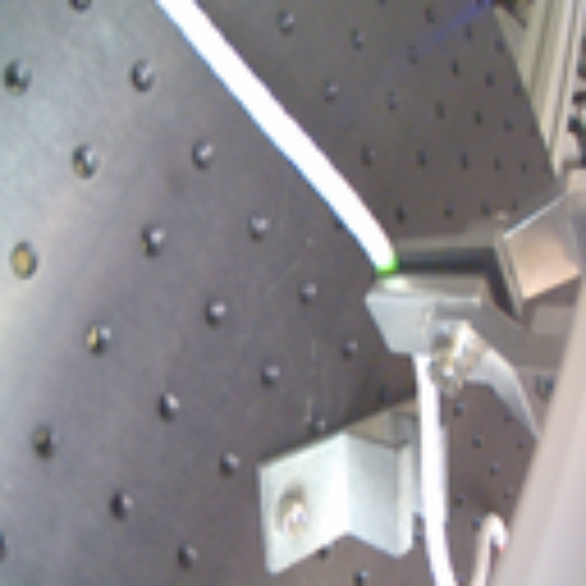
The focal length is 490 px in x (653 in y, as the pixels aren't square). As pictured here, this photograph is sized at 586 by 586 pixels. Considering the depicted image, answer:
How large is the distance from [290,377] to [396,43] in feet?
0.38

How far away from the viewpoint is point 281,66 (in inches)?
6.30

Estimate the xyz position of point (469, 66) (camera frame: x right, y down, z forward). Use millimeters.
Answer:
(93, -90, 231)

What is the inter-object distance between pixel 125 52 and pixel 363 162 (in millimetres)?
100

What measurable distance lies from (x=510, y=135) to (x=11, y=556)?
278 mm

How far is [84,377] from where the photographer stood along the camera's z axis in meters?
0.12

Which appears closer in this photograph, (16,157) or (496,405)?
(16,157)

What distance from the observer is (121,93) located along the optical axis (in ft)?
0.41

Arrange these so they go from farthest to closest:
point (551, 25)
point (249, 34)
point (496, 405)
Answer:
1. point (551, 25)
2. point (496, 405)
3. point (249, 34)

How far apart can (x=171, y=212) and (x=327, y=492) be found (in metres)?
0.09

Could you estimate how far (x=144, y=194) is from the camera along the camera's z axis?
132 mm

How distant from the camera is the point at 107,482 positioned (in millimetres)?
124

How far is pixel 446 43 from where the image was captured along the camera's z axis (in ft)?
0.72

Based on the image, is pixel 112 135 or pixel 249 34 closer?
pixel 112 135

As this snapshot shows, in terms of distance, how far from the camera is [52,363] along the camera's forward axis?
116mm

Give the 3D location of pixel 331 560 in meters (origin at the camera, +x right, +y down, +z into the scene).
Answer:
(0.016, 0.075, 0.174)

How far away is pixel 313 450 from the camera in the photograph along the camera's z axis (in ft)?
0.54

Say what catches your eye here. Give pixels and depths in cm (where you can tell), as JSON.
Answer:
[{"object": "fixture", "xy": [345, 492], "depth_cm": 17.3}, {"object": "cable", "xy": [276, 144]}]
